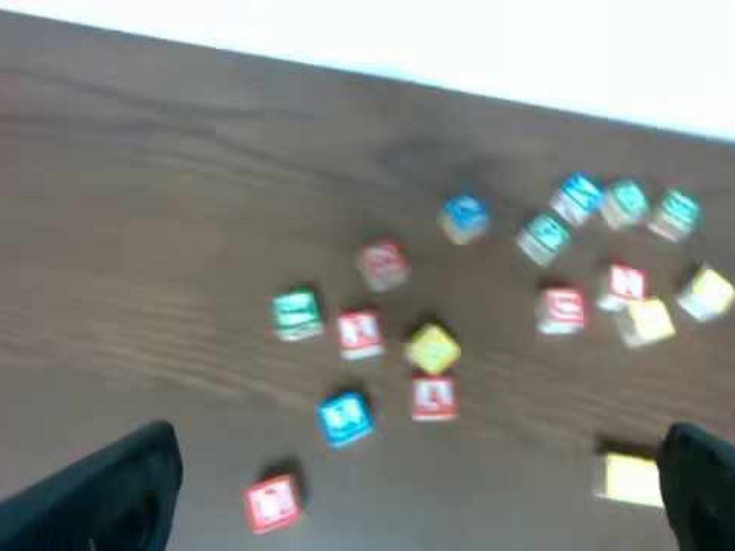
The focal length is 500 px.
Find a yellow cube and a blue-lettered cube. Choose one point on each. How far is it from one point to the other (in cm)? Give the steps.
Yellow cube: pixel (431, 351), depth ≈ 39.2 cm
Blue-lettered cube: pixel (581, 196), depth ≈ 45.8 cm
Difference across the image ≈ 19.3 cm
Depth difference = 45.8 - 39.2 = 6.6 cm
Total distance = sqrt(difference across the image^2 + depth difference^2) = sqrt(19.3^2 + 6.6^2) = 20.4 cm
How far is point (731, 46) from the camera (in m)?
0.441
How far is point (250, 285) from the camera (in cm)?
43.1
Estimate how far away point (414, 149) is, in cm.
49.9
